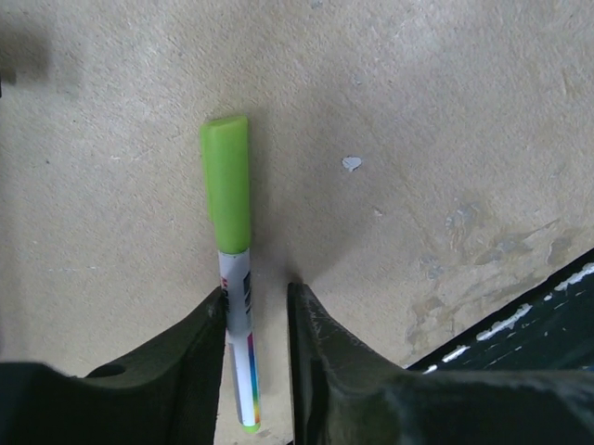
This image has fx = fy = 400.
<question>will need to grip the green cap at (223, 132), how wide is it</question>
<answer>0.5 inches</answer>
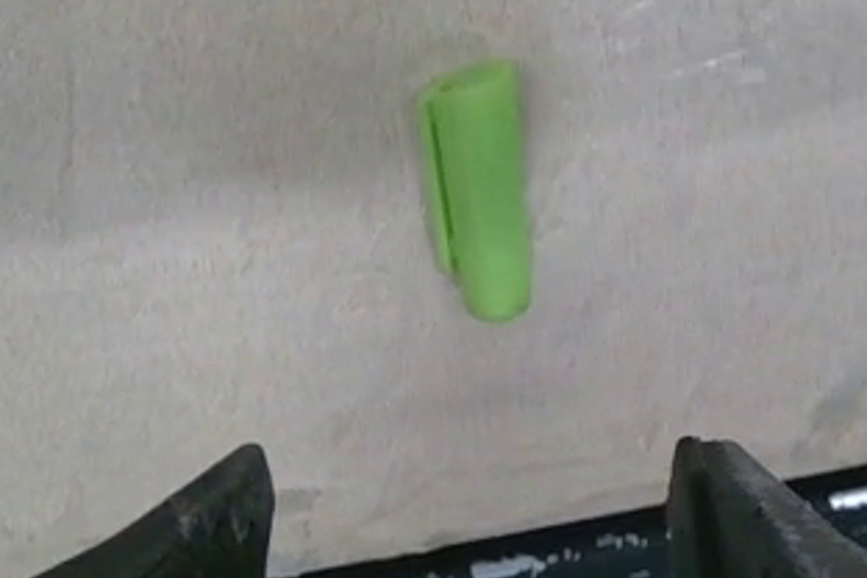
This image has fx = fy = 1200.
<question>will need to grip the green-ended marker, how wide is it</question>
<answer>0.6 inches</answer>
